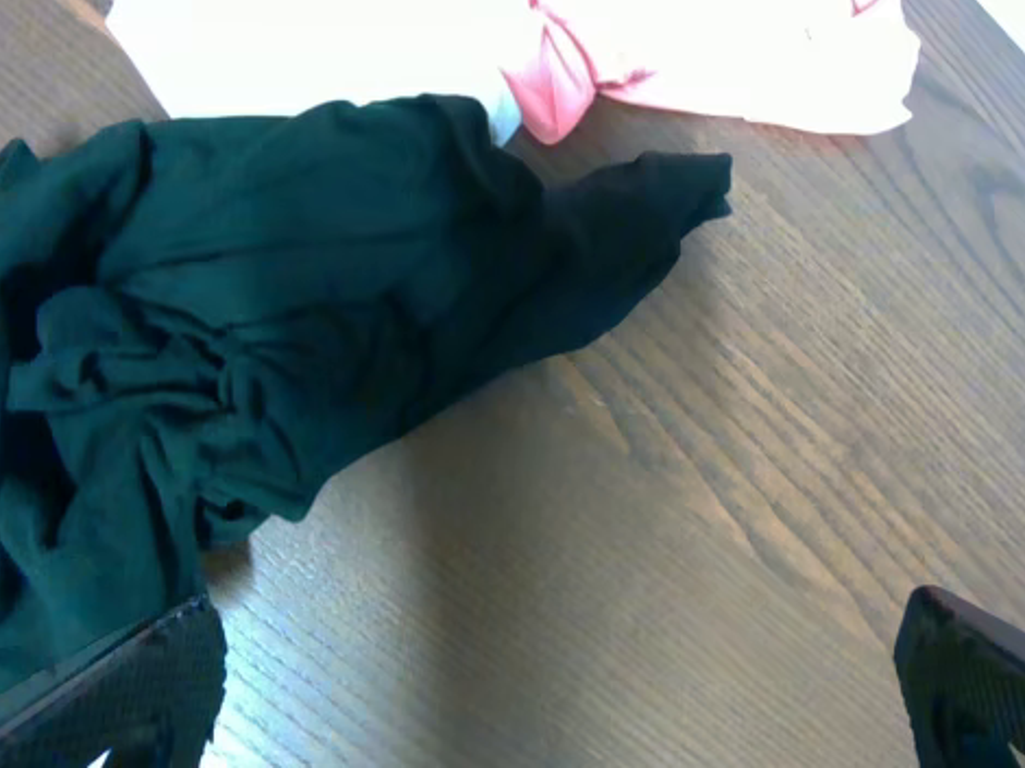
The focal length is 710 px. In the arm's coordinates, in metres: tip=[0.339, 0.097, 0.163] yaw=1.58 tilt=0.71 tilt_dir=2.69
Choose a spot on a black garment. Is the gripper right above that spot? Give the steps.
Black garment: at (208, 297)
Spot straight below the gripper: (370, 544)
Gap right in the image ~ -0.054 m
Gap up in the image ~ 0.072 m
Image right, in the arm's axes = (cos(yaw), sin(yaw)) = (cos(1.58), sin(1.58)) = (-0.009, 1.000)
Image up, in the arm's axes = (-sin(yaw), cos(yaw)) = (-1.000, -0.009)
Move = gap right * image right + gap up * image up = -0.054 * (-0.009, 1.000) + 0.072 * (-1.000, -0.009) = (-0.072, -0.055) m
Goal = tip + move = (0.339, 0.097) + (-0.072, -0.055) = (0.267, 0.042) m
Length of the move = sqrt((-0.072)**2 + (-0.055)**2) = 0.091 m
Lined up (within 0.02 m)? 0.091 >= 0.02, so no
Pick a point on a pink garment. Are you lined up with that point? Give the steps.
Pink garment: at (790, 55)
Spot straight below the gripper: (370, 544)
Gap right in the image ~ 0.182 m
Gap up in the image ~ 0.224 m
Image right, in the arm's axes = (cos(yaw), sin(yaw)) = (cos(1.58), sin(1.58)) = (-0.009, 1.000)
Image up, in the arm's axes = (-sin(yaw), cos(yaw)) = (-1.000, -0.009)
Move = gap right * image right + gap up * image up = 0.182 * (-0.009, 1.000) + 0.224 * (-1.000, -0.009) = (-0.226, 0.180) m
Goal = tip + move = (0.339, 0.097) + (-0.226, 0.180) = (0.113, 0.277) m
Length of the move = sqrt((-0.226)**2 + 0.180**2) = 0.289 m
Lined up (within 0.02 m)? 0.289 >= 0.02, so no
